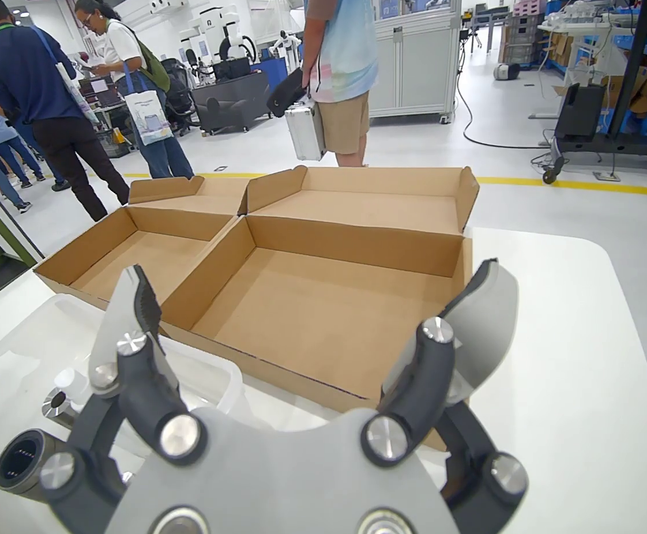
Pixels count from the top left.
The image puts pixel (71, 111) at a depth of 1.35 meters.
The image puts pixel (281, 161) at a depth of 2.37 meters.
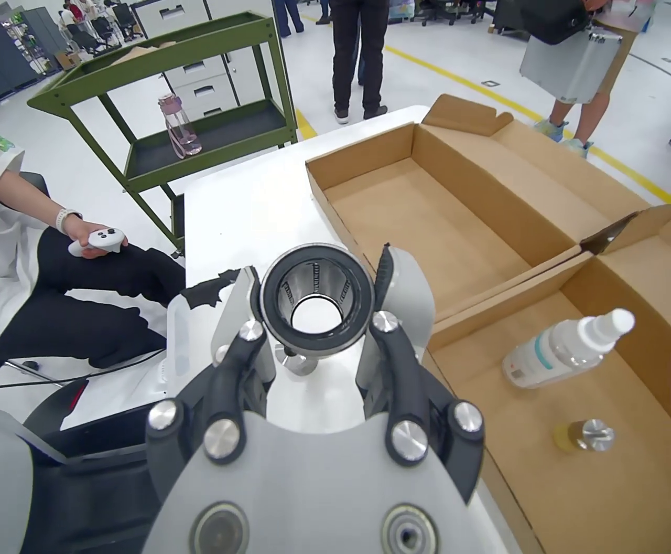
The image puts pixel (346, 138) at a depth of 0.55 meters.
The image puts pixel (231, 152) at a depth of 0.91 meters.
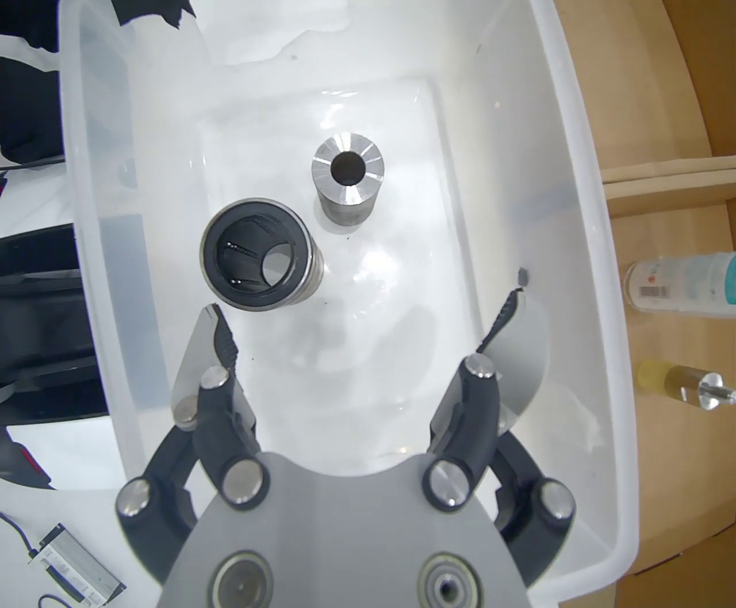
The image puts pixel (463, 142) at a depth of 0.19 meters.
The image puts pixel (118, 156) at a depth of 0.12 meters.
